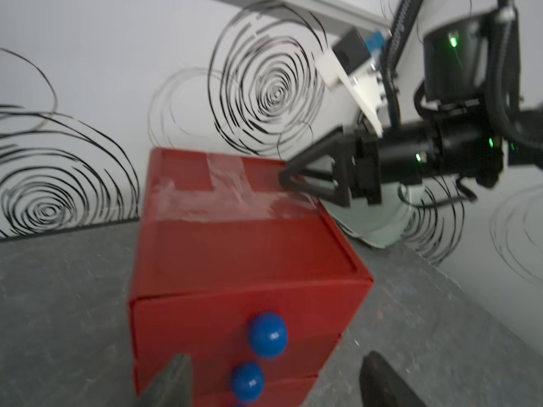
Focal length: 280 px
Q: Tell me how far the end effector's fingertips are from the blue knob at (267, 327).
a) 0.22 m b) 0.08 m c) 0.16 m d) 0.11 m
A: d
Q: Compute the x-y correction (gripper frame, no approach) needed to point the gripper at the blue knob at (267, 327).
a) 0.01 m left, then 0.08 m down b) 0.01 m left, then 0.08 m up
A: a
